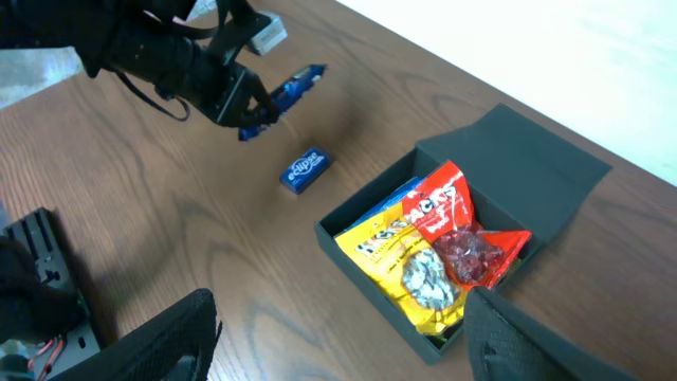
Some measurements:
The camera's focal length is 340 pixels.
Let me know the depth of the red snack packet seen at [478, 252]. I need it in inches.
Approximately 15.9in

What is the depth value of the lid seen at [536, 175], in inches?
Approximately 20.8in

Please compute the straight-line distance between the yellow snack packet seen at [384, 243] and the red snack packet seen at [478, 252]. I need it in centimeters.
Approximately 11.3cm

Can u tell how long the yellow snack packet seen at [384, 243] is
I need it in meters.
Approximately 0.147m

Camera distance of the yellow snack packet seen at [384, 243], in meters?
Approximately 0.400m

